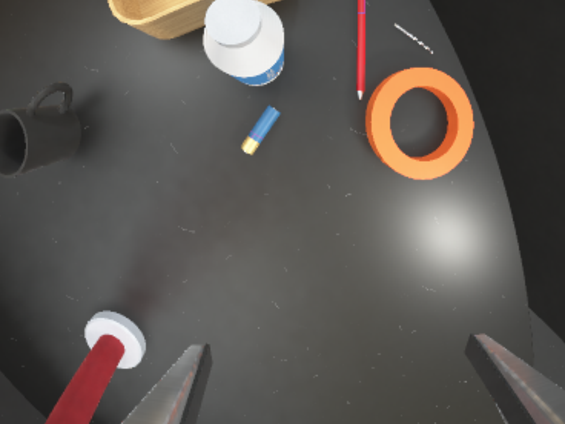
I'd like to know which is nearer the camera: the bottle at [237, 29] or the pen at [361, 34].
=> The bottle
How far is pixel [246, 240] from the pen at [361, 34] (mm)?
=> 248 mm
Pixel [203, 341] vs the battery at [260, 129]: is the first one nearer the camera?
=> No
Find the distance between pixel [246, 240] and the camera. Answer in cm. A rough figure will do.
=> 37 cm
